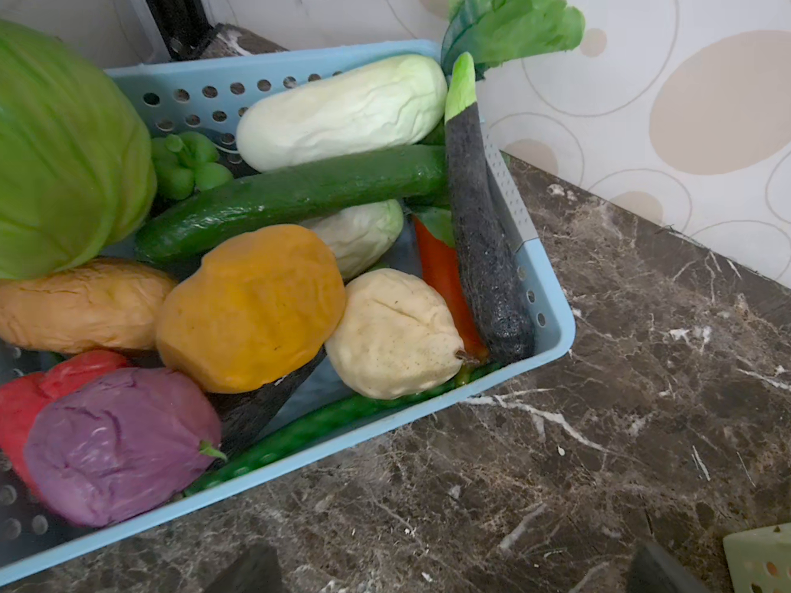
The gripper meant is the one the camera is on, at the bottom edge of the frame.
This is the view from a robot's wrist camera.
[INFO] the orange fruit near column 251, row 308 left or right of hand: left
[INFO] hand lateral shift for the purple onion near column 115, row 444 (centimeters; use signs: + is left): +11
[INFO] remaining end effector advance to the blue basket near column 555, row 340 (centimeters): 14
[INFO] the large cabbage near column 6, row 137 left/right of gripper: left
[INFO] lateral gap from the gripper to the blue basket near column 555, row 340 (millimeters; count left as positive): -60
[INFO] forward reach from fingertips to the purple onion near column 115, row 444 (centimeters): 5
